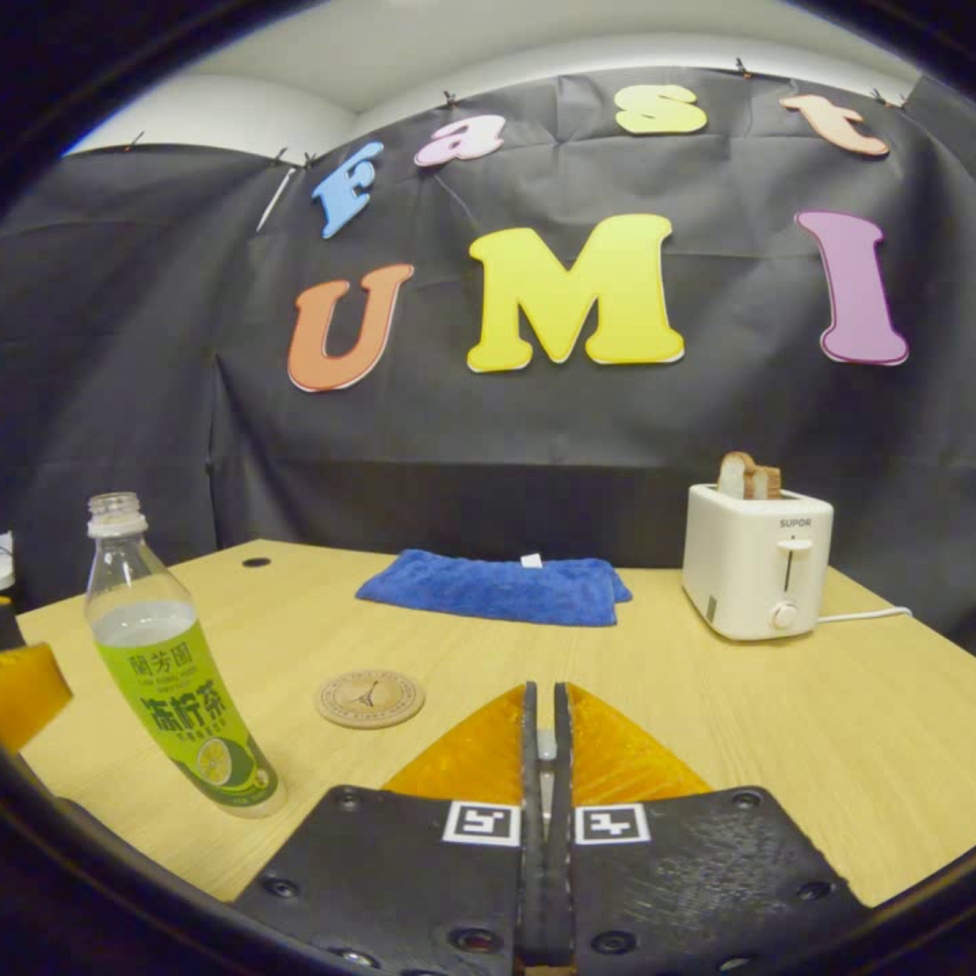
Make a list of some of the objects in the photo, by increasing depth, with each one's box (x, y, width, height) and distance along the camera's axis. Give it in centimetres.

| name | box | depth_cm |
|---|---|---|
| round wooden coaster | [317, 670, 107, 59] | 29.6 |
| white toaster | [682, 484, 152, 156] | 39.5 |
| bread slice | [717, 451, 38, 48] | 50.9 |
| blue towel | [357, 549, 275, 77] | 55.5 |
| yellow letter M | [468, 214, 217, 159] | 60.7 |
| orange letter U | [287, 264, 126, 129] | 78.5 |

